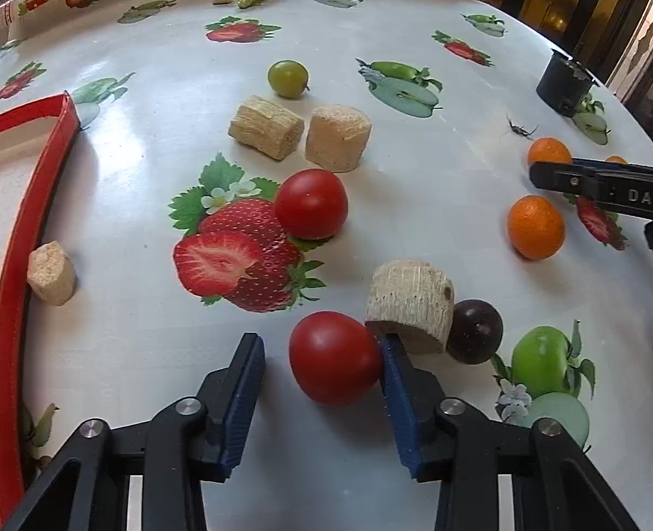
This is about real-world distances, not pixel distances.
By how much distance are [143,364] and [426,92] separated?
27.5 cm

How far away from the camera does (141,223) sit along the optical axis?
0.485 feet

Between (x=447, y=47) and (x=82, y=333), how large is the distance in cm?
43.2

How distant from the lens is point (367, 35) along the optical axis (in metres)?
0.30

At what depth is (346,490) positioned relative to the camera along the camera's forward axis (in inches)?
4.11

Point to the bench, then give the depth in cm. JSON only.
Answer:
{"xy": [446, 160], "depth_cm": 20.1}

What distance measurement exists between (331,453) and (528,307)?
0.405ft

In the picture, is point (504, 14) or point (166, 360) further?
point (504, 14)

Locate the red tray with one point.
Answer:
(4, 281)

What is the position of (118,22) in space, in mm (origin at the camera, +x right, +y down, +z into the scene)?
(-270, -316, 288)

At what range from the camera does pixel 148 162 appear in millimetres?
168

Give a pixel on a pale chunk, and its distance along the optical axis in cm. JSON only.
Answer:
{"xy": [51, 272], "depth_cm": 11.0}

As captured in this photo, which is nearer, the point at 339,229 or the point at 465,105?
the point at 339,229

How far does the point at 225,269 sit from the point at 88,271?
0.230ft

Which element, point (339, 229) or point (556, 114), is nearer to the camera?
point (339, 229)

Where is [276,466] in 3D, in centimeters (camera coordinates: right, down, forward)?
(-1.8, 7.3, 10.6)

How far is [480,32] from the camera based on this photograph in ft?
1.28

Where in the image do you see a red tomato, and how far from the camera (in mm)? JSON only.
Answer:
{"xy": [335, 357], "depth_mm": 102}

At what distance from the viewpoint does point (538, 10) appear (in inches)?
32.58

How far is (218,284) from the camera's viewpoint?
0.14m

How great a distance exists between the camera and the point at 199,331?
0.419ft
